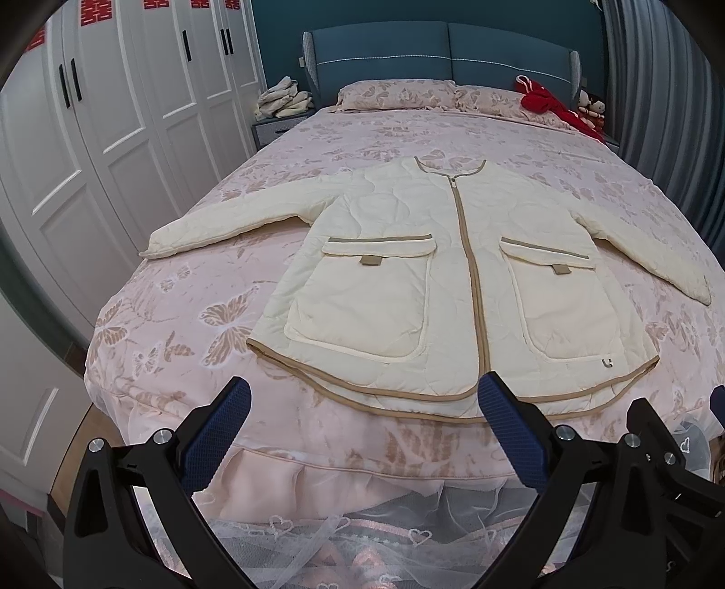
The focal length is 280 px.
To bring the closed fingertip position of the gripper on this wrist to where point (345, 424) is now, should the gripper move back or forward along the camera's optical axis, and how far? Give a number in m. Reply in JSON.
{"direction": "forward", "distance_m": 0.120}

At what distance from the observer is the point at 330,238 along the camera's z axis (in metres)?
0.423

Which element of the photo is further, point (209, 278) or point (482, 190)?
point (482, 190)

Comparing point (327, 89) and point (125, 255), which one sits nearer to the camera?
point (125, 255)

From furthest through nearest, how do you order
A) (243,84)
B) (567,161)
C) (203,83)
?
1. (243,84)
2. (203,83)
3. (567,161)

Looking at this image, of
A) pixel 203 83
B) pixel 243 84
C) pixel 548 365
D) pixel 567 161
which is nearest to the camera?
pixel 548 365

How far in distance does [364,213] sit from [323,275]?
165 mm

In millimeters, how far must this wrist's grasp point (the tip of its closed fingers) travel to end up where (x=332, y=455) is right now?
154

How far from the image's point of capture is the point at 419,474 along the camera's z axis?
0.214 m

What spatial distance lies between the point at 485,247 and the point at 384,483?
0.338 meters

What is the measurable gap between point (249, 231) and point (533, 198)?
0.575m

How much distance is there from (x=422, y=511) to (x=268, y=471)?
148 millimetres

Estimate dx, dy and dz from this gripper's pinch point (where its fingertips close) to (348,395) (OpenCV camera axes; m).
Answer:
(-0.013, 0.064, 0.128)

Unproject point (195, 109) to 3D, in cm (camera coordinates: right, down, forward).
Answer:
(-93.8, -103.6, 109.7)

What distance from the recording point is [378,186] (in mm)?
535

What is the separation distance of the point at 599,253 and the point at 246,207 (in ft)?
2.222

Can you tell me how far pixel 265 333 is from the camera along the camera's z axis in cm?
29.7

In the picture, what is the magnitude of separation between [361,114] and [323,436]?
1.443 meters

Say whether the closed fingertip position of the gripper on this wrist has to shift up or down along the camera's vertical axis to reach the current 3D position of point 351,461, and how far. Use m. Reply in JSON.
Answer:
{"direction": "down", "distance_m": 0.120}

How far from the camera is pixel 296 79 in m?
1.654

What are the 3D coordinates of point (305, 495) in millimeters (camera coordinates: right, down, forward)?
(-52, 182, 201)

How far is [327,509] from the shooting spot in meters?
0.196

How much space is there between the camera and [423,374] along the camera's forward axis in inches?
9.97

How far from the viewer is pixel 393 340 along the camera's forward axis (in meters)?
0.281

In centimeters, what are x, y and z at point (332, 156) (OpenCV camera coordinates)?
(-9.0, -41.9, 77.3)

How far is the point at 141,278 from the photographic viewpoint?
17.61 inches

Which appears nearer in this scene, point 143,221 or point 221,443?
point 221,443
